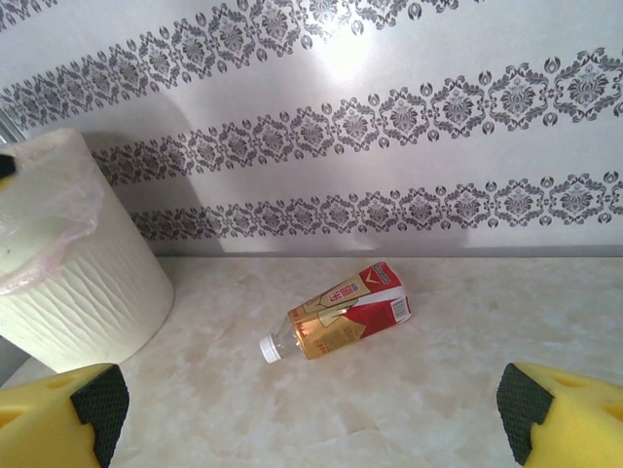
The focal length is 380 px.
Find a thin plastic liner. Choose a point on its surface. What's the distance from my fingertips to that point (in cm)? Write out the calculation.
Where the fingertips would meet: at (314, 383), depth ≈ 9.3 cm
Thin plastic liner: at (51, 207), depth ≈ 43.6 cm
Forward = object depth - fingertip depth = 43.6 - 9.3 = 34.3 cm
Right of the fingertips ≈ -30.1 cm
Down from the fingertips ≈ -7.1 cm
Total distance = sqrt(forward^2 + right^2 + down^2) = sqrt(34.3^2 + (-30.1)^2 + (-7.1)^2) = 46.2 cm
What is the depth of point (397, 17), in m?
0.380
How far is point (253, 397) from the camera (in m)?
0.457
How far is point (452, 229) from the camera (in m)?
0.523
